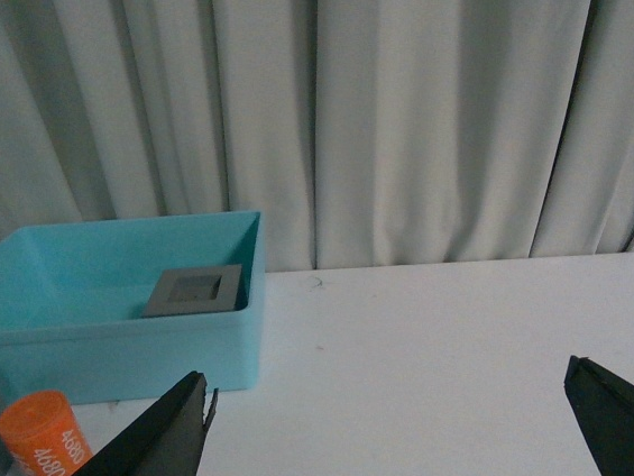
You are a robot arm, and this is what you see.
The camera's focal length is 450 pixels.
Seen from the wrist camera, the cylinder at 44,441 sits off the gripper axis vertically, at 20.1 cm down.
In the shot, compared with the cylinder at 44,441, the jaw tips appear higher.
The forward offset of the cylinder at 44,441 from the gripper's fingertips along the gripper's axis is 14.5 cm.
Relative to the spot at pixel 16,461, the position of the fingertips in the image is higher.
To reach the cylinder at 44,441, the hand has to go left.
